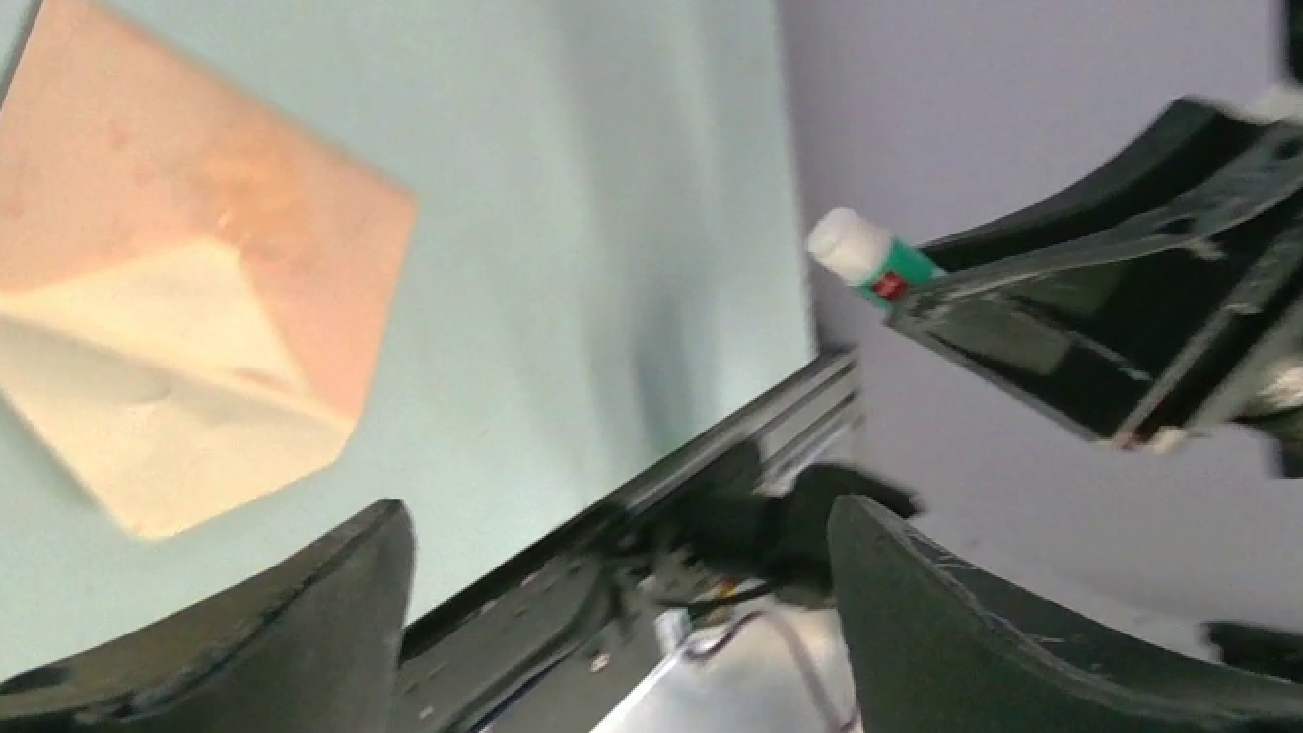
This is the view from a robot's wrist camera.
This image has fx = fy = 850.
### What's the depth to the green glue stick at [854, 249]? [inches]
9.6 inches

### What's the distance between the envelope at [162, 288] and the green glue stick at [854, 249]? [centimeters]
24.8 centimeters

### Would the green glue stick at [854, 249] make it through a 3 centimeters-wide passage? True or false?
true

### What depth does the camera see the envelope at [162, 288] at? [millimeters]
313 millimeters

